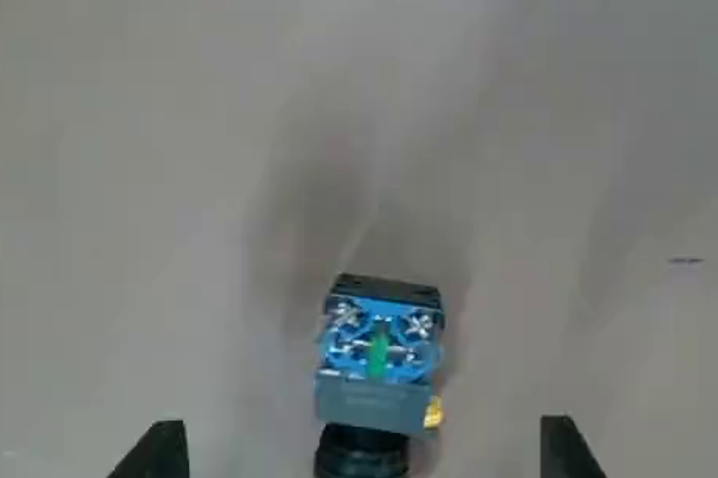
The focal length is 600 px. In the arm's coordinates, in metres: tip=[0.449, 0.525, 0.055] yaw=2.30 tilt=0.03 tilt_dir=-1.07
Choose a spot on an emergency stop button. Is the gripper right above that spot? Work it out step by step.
Emergency stop button: pixel (366, 419)
Spot straight below the gripper: (374, 395)
Gap right in the image ≈ -0.003 m
Gap up in the image ≈ -0.008 m
Image right, in the arm's axes = (cos(yaw), sin(yaw)) = (cos(2.30), sin(2.30)) = (-0.666, 0.746)
Image up, in the arm's axes = (-sin(yaw), cos(yaw)) = (-0.746, -0.666)
Move = gap right * image right + gap up * image up = -0.003 * (-0.666, 0.746) + (-0.008) * (-0.746, -0.666) = (0.008, 0.003) m
Goal = tip + move = (0.449, 0.525) + (0.008, 0.003) = (0.457, 0.528) m
Distance to move = sqrt(0.008^2 + 0.003^2) = 0.009 m
Lined up (within 0.02 m)? 0.009 < 0.02, so yes
